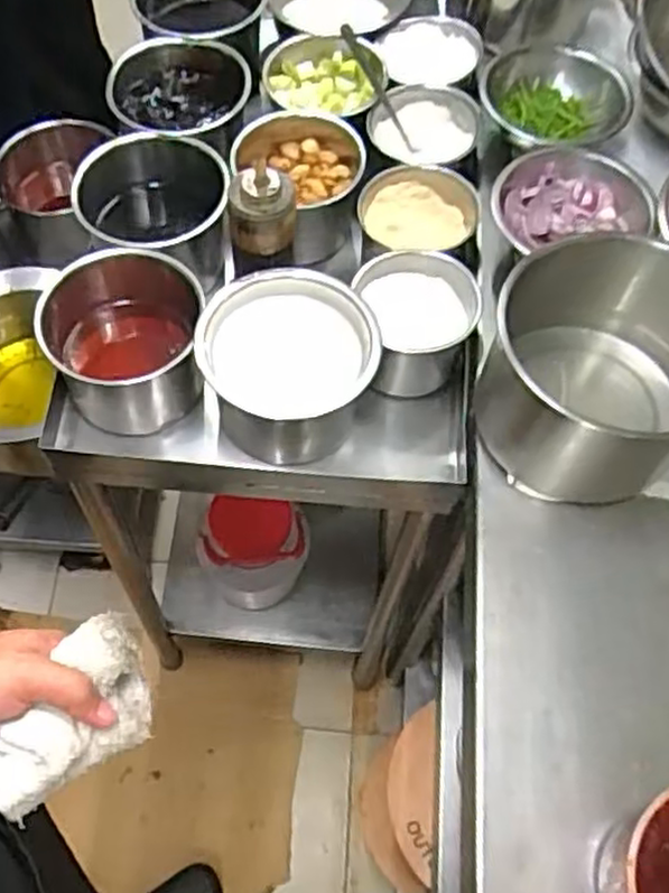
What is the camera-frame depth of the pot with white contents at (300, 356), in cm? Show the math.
Opposite edges: (289, 269), (289, 467)
True span across the line of sight ≈ 18.5 cm
Span in the image = 467 − 269 = 198 px
Focal length ≈ 800 px
Distance = focal length × true span / span in the image = 800 × 18.5 / 198 = 74.7 cm
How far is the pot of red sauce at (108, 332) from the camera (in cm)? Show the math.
Opposite edges: (119, 249), (119, 436)
True span across the line of sight ≈ 18.4 cm
Span in the image = 436 − 249 = 187 px
Distance = focal length × true span / span in the image = 800 × 18.4 / 187 = 78.7 cm
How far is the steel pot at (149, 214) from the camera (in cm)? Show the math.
Opposite edges: (206, 145), (207, 295)
True span across the line of sight ≈ 15.6 cm
Span in the image = √((207 − 206)² + (295 − 145)²) = 150 px
Distance = focal length × true span / span in the image = 800 × 15.6 / 150 = 83.2 cm
